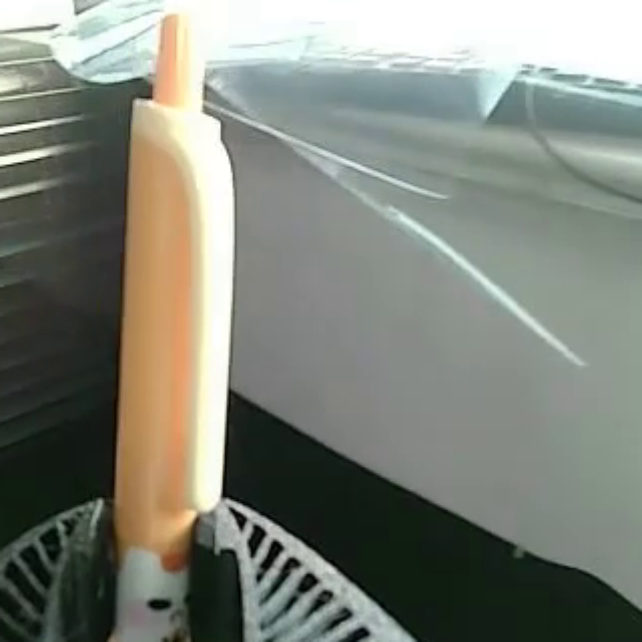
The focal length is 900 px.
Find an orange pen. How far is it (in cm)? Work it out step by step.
Location: (169, 301)
Edges: (116, 433), (223, 438)
Size in the image = sqrt((223 - 116)^2 + (438 - 433)^2) = 107 px
Actual size: about 1.6 cm
Depth = focal length * actual size / size in the image = 900 * 1.6 / 107 = 13.5 cm
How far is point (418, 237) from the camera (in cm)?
59.9
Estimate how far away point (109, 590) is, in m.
0.129
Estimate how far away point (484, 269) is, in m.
0.566
